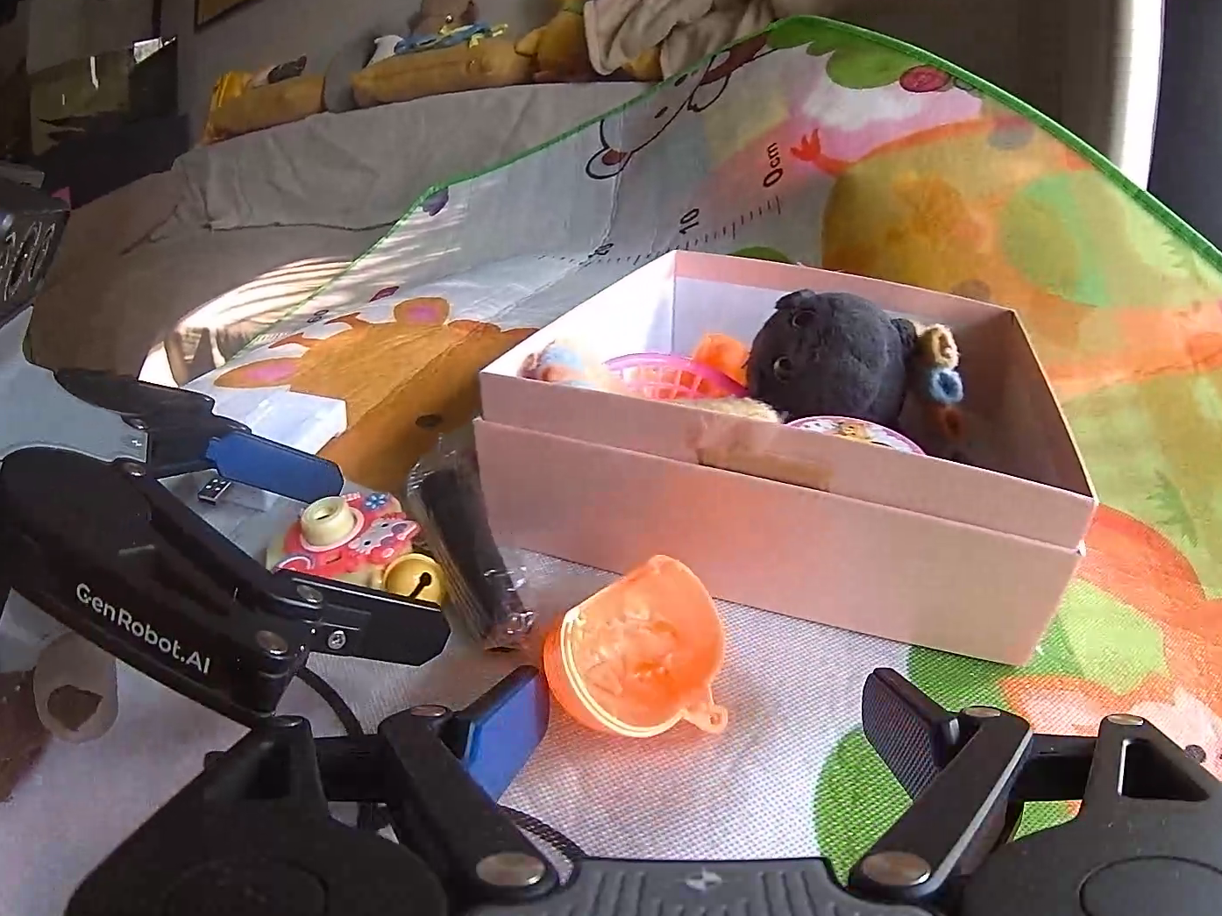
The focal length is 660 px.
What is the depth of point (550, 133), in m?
1.05
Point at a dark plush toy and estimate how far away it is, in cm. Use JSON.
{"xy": [836, 356], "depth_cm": 24.1}
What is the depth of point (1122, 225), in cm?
33.3
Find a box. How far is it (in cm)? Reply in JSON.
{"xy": [792, 521], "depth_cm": 19.3}
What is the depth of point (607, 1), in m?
0.87
